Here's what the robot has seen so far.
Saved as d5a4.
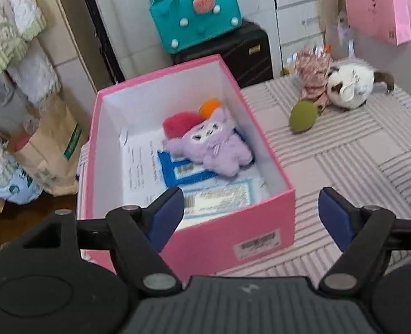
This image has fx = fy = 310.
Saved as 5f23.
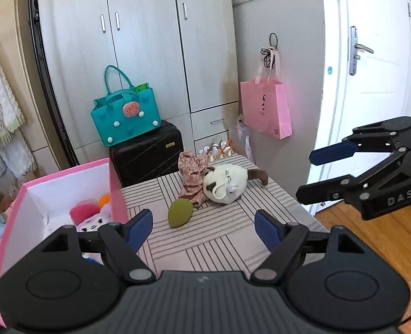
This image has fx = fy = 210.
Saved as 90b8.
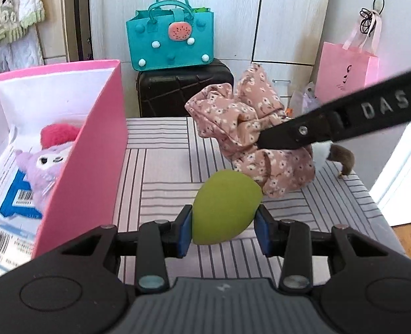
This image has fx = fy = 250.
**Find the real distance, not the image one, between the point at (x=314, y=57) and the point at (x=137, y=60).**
84.4 centimetres.

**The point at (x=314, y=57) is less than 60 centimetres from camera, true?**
No.

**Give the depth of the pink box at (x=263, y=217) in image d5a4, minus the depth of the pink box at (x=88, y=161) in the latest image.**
11.1 centimetres.

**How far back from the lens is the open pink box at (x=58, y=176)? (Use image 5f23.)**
33.6 centimetres.

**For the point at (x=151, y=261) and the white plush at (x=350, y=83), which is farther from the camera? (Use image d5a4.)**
The white plush at (x=350, y=83).

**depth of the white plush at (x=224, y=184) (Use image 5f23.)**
36.7 centimetres.

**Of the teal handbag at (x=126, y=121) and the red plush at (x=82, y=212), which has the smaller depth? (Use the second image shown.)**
The red plush.

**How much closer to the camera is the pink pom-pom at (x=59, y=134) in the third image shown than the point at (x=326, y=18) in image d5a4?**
99.1 centimetres.

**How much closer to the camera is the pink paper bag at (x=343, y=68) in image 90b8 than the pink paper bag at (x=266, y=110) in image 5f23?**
20.5 centimetres.

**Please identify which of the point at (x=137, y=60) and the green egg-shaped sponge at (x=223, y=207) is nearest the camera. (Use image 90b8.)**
The green egg-shaped sponge at (x=223, y=207).

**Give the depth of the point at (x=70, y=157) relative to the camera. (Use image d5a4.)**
115.7 centimetres.

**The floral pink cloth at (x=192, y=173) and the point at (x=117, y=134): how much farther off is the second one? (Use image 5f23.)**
53.2 centimetres.

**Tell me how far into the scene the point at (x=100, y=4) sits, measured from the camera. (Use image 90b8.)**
74.7 centimetres.

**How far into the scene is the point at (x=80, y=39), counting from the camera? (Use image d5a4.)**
118.4 centimetres.

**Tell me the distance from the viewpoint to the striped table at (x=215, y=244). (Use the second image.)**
32.9 centimetres.

